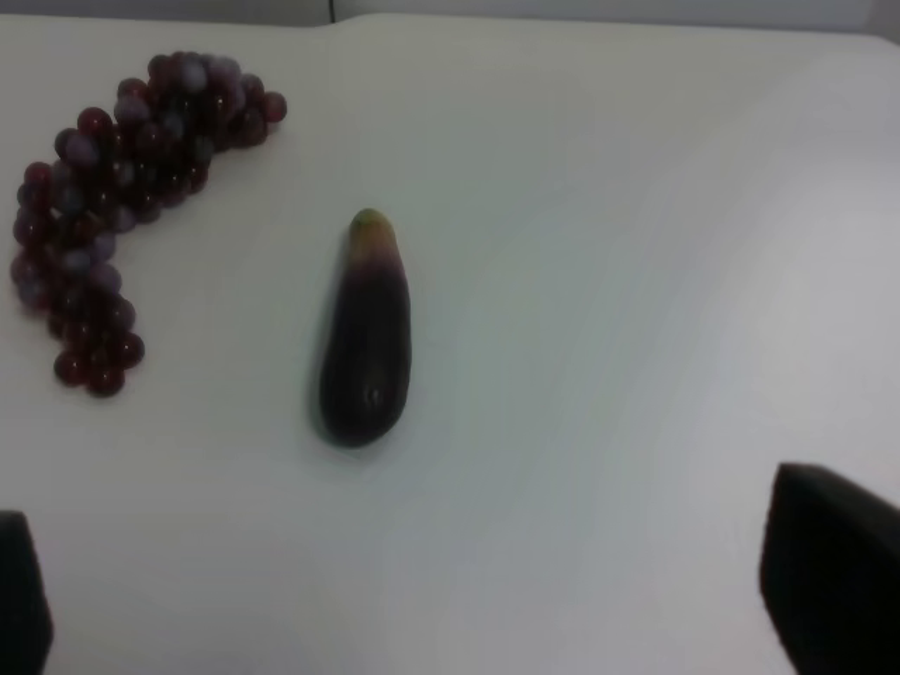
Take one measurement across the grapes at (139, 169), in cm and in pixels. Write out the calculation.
True size: about 18.3 cm
Endpoints: (46, 327), (207, 55)
Size in pixels = sqrt((207 - 46)^2 + (327 - 55)^2) = 316 px
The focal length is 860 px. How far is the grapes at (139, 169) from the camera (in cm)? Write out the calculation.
Distance from the camera = focal length * true size / size in pixels = 860 * 18.3 / 316 = 49.8 cm
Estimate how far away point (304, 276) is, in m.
0.49
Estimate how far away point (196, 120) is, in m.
0.50
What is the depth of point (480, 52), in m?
0.61
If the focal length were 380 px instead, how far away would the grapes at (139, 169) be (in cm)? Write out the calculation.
Distance from the camera = focal length * true size / size in pixels = 380 * 18.3 / 316 = 22.0 cm
